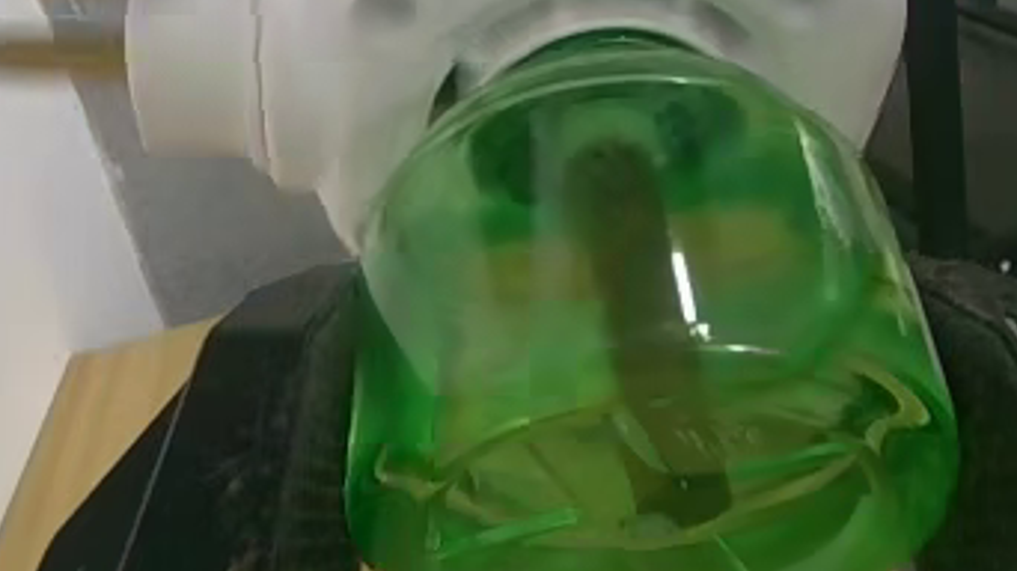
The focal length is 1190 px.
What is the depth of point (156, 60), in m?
0.107
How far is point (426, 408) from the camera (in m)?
0.073
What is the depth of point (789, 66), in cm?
9.9
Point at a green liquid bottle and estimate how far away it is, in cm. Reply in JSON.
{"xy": [652, 414], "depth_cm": 7.1}
